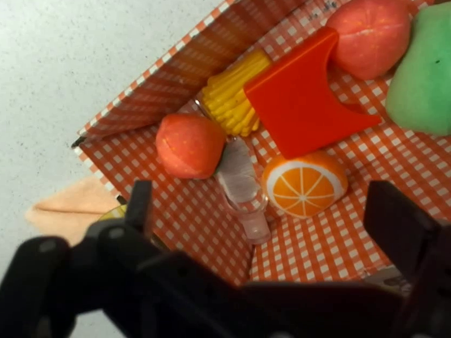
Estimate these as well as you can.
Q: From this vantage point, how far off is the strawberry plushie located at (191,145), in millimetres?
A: ~270 millimetres
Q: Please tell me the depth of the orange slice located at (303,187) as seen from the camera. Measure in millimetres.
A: ~283 millimetres
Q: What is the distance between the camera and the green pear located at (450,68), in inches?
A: ~8.8 inches
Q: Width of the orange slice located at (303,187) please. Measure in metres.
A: ~0.059 metres
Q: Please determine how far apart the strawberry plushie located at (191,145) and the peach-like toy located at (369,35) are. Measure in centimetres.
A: ~12.8 centimetres
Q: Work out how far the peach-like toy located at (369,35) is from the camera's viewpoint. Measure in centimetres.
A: ~23.6 centimetres
